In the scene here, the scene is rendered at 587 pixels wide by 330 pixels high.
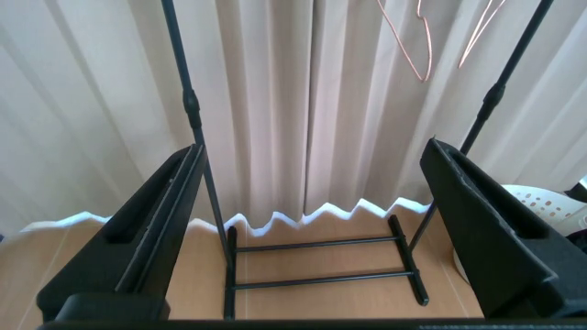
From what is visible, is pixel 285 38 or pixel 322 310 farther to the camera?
pixel 322 310

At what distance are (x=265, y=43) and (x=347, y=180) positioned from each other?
0.692 metres

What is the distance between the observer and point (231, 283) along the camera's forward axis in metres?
1.206

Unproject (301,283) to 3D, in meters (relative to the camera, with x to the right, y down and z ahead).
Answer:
(0.045, 0.487, 1.226)

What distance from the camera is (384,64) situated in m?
0.943

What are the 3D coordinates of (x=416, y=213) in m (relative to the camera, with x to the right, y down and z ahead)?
(0.637, 0.244, 1.507)

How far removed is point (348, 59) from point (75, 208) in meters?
1.280

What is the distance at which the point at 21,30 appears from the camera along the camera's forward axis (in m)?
0.769

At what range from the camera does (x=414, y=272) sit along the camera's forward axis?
124.4 cm

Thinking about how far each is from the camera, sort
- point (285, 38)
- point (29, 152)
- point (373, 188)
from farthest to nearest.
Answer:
point (373, 188) → point (29, 152) → point (285, 38)

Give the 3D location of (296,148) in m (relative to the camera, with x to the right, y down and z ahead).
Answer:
(0.023, -0.062, 1.107)

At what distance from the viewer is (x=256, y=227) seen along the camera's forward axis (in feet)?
4.634

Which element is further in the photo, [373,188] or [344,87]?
[373,188]

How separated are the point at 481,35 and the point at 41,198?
1.736 meters

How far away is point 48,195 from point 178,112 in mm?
739

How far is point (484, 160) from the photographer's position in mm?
1277

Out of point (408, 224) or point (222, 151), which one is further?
point (408, 224)

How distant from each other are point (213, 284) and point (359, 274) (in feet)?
1.991

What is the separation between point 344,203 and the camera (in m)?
1.415

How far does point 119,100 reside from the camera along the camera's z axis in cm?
92.0

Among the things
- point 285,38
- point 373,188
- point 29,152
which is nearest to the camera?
point 285,38

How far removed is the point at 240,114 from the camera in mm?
989

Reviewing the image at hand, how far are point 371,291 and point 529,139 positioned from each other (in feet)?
3.017
